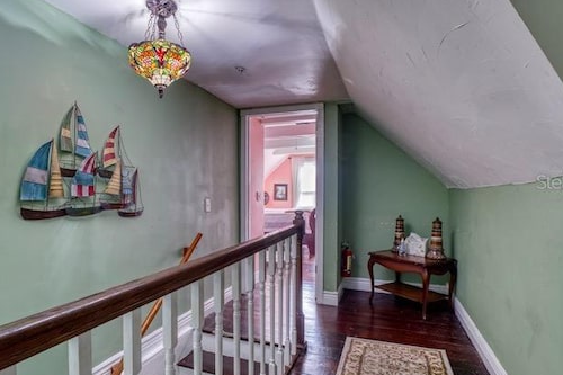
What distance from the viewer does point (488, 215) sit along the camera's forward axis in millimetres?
2427

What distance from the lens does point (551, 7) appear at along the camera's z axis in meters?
0.83

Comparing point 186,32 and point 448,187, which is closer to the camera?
point 186,32

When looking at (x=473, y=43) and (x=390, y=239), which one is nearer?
(x=473, y=43)

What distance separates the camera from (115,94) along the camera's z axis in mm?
2054

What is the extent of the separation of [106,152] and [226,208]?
1728mm

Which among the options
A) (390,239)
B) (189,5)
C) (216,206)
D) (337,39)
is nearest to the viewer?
(189,5)

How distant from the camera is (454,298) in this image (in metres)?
3.48

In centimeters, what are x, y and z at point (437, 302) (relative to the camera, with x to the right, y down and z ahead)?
(160, 118, 359)

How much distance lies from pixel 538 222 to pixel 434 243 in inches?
73.1

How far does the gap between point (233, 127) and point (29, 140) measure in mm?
2315

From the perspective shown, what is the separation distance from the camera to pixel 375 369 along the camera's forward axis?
2.31 meters

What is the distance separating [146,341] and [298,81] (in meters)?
2.32

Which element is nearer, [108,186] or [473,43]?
[473,43]

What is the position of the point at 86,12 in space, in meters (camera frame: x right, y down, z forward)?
(-1.05, -0.93, 1.71)

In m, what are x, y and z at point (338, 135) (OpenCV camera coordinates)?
(0.60, -0.56, 3.64)

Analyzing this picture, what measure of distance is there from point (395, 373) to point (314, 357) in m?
0.55

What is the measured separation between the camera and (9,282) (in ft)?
4.85

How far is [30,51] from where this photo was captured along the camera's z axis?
1.55 m

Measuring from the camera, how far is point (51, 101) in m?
1.65

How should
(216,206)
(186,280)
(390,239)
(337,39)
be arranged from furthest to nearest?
(390,239), (216,206), (337,39), (186,280)

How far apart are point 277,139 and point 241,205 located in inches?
119

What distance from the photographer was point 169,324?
974 millimetres
